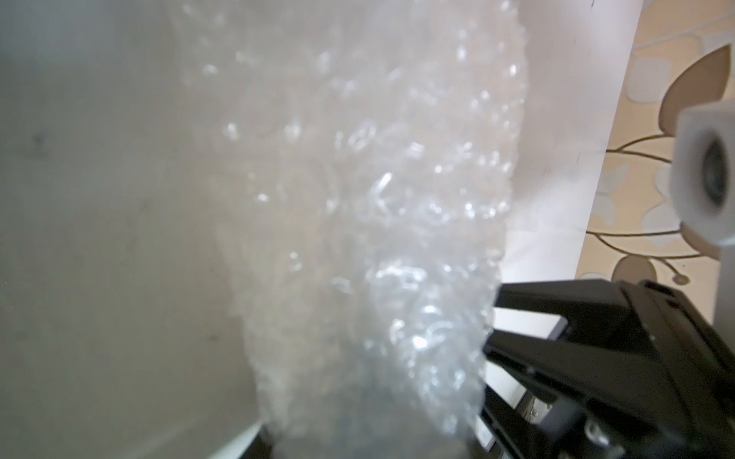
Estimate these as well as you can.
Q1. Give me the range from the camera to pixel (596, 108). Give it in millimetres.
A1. Around 306 mm

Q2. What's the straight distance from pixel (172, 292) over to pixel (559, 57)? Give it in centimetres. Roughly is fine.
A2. Around 27 cm

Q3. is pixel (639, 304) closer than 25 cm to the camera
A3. Yes

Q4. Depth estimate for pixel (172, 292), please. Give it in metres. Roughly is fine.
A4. Around 0.06 m

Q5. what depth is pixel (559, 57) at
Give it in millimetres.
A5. Around 194 mm

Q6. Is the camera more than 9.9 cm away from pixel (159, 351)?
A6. No

